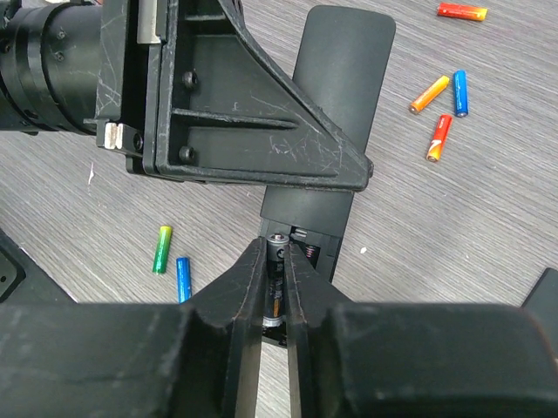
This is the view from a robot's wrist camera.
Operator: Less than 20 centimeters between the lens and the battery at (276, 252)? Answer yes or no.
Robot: Yes
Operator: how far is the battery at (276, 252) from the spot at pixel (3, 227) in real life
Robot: Approximately 34.7 centimeters
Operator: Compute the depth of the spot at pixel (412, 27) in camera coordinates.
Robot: Approximately 33.2 centimeters
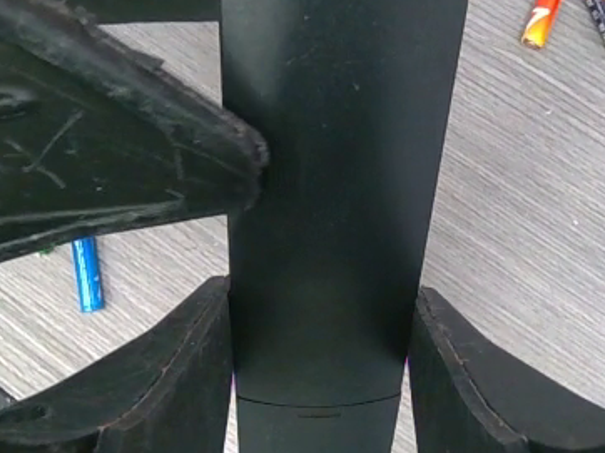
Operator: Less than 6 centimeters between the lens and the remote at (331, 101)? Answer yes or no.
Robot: No
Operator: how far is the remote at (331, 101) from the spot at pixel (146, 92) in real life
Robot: Approximately 3.0 centimeters
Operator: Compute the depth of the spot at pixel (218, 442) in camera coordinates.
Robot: Approximately 12.8 centimeters
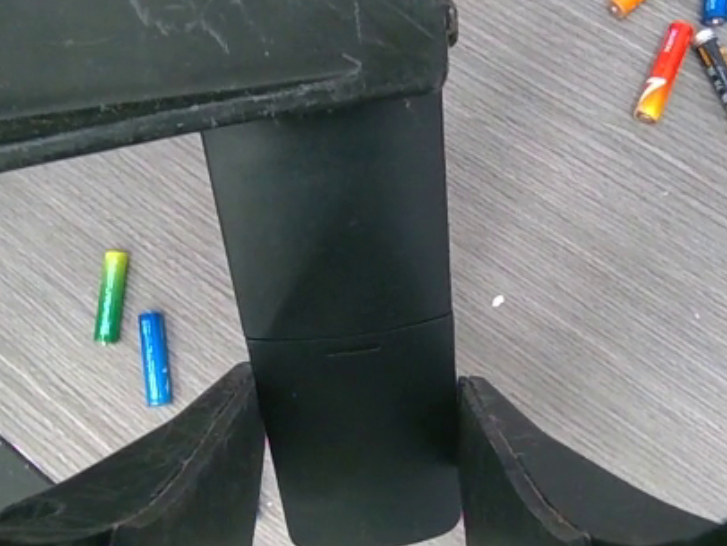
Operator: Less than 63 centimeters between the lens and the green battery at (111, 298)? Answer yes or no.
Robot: Yes
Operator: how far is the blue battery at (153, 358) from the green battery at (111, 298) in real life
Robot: Approximately 3.6 centimeters
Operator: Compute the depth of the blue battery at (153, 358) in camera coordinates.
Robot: Approximately 31.6 centimeters
